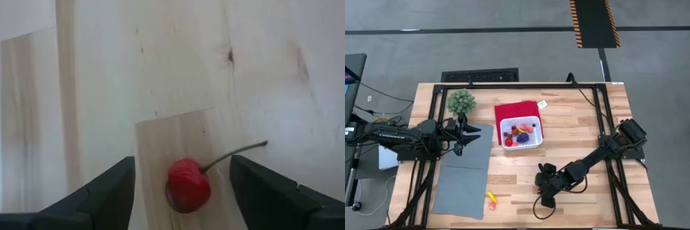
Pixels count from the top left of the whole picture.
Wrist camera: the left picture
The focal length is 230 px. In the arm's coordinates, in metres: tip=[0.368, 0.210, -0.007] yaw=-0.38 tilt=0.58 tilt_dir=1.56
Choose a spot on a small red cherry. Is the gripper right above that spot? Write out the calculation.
Small red cherry: pixel (187, 183)
Spot straight below the gripper: (183, 164)
Error right in the picture ≈ 0.003 m
Error up in the picture ≈ -0.007 m
Picture right, in the arm's axes = (cos(yaw), sin(yaw)) = (cos(-0.38), sin(-0.38)) = (0.929, -0.371)
Picture up, in the arm's axes = (-sin(yaw), cos(yaw)) = (0.371, 0.929)
Move = error right × picture right + error up × picture up = 0.003 × (0.929, -0.371) + (-0.007) × (0.371, 0.929) = (0.000, -0.008) m
Goal = tip + move = (0.368, 0.210) + (0.000, -0.008) = (0.368, 0.202) m
Distance to move = √(0.000² + (-0.008)²) = 0.008 m
Lined up (within 0.02 m)? 0.008 < 0.02, so yes
